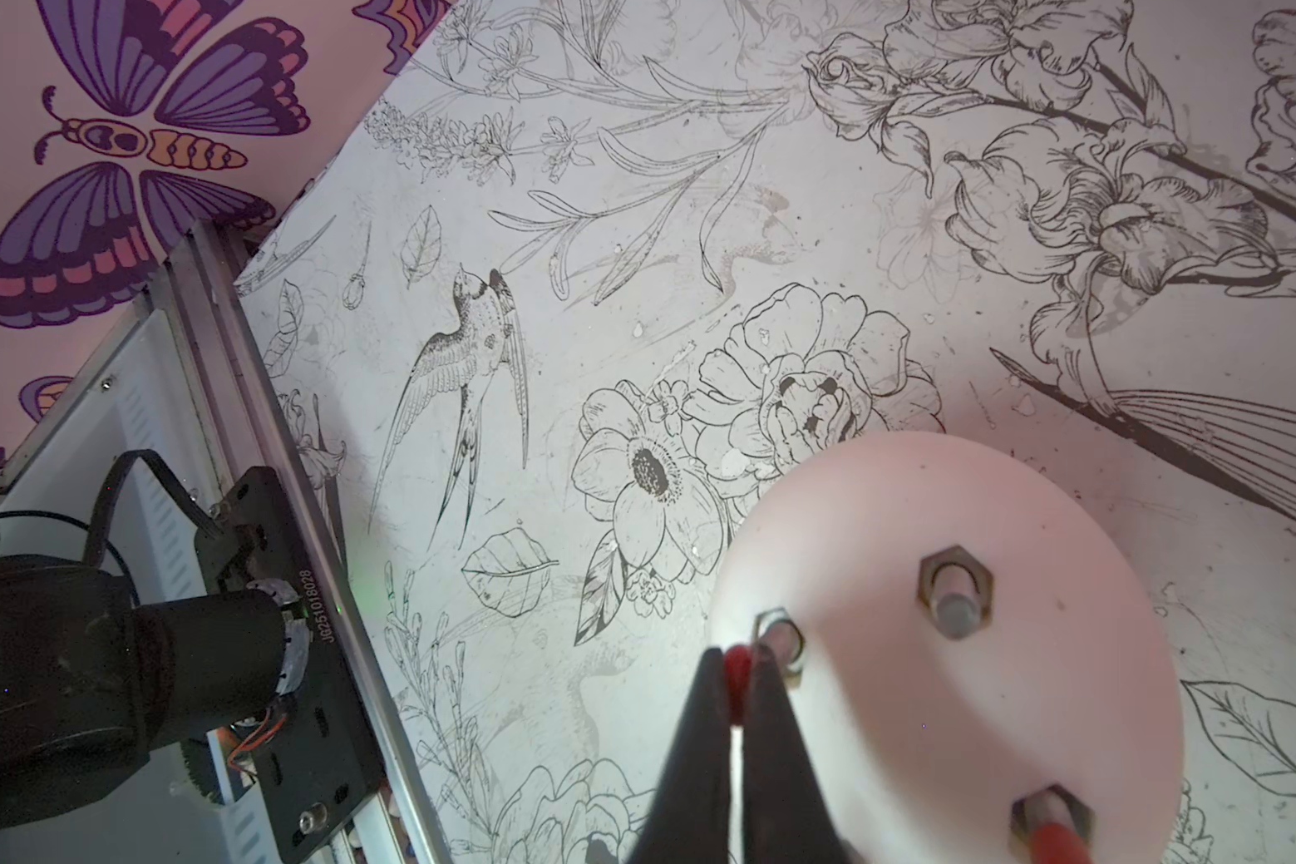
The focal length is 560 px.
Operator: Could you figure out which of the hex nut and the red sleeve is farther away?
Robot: The hex nut
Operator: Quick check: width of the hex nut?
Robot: 1.5 cm
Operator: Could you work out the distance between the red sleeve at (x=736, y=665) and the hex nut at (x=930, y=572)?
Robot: 4.6 cm
